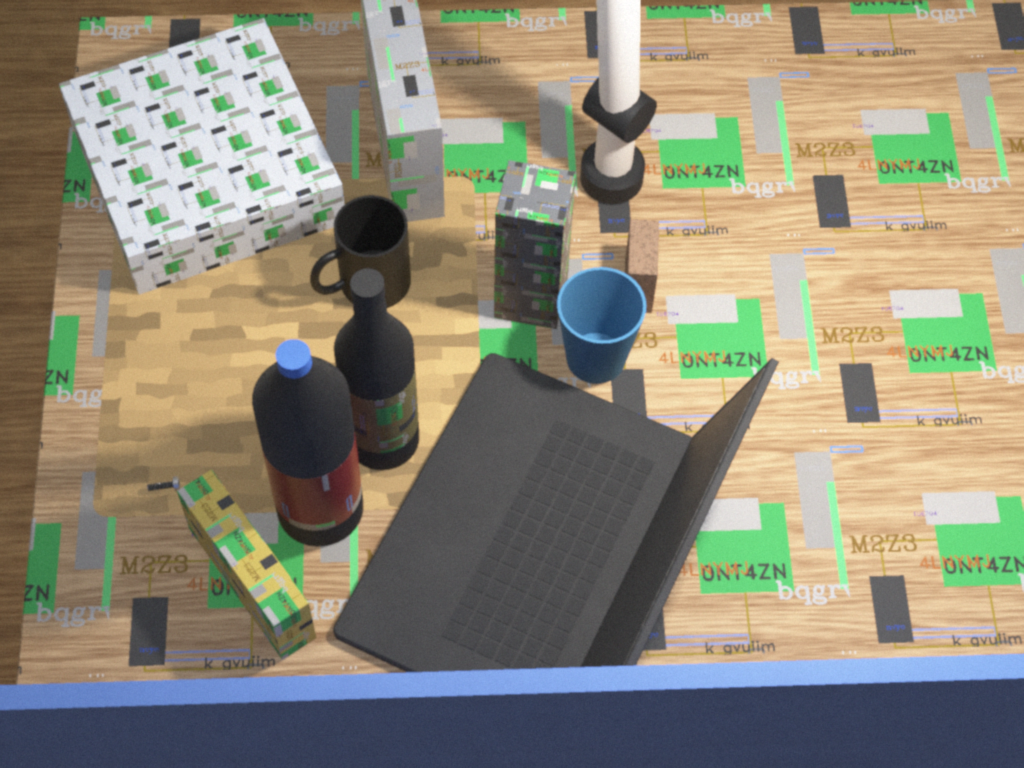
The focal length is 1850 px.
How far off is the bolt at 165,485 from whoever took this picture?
That's 1.86 meters.
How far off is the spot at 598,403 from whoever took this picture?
That's 1.92 meters.
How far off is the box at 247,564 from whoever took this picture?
That's 1.74 meters.
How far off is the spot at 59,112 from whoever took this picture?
That's 3.13 meters.
